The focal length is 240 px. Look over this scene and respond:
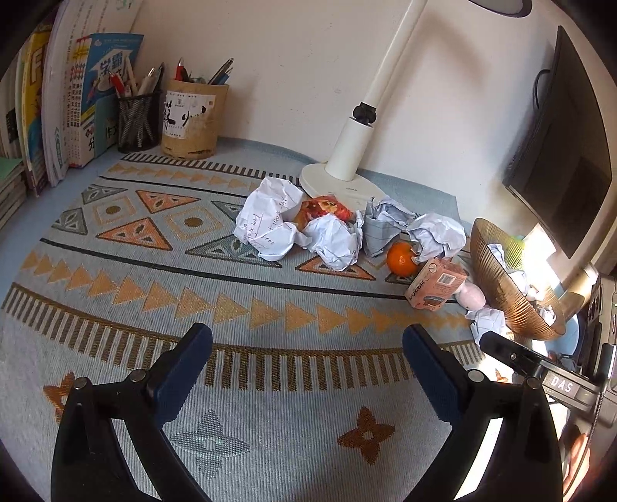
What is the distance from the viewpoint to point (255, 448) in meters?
0.10

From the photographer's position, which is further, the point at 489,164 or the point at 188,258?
the point at 489,164

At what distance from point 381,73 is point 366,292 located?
0.30 meters

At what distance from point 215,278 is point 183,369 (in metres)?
0.11

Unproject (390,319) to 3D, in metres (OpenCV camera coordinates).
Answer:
(0.078, 0.057, 0.203)

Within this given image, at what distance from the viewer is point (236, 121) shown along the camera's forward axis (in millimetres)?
349

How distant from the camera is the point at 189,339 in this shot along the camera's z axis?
8.5cm

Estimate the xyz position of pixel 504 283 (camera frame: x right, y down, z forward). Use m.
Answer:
(0.249, 0.032, 0.218)

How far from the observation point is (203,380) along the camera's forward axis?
119mm

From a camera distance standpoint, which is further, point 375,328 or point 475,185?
point 475,185

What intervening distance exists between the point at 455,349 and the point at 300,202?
0.21 metres

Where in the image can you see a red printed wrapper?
(328, 207)

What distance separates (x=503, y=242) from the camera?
36.3 cm

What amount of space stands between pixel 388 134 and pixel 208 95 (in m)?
0.32

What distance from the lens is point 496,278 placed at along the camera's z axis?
0.761 feet

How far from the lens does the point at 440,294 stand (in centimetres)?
21.1

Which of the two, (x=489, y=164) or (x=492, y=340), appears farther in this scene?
(x=489, y=164)

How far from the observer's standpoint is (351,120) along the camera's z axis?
304 millimetres
